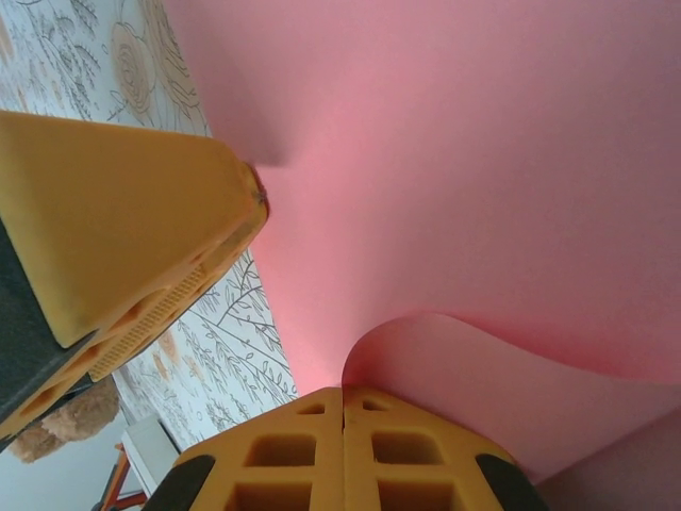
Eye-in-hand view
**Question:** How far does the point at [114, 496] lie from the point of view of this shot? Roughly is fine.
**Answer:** ~674 mm

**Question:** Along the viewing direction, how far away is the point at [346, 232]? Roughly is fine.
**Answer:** ~79 mm

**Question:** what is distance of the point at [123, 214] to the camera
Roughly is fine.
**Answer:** ~64 mm

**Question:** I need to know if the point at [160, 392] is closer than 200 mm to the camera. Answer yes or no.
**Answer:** no

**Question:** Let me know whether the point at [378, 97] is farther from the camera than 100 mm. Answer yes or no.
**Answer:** no

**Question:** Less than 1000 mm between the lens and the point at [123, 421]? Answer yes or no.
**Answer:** yes

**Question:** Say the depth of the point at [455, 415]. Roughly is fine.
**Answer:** ~73 mm

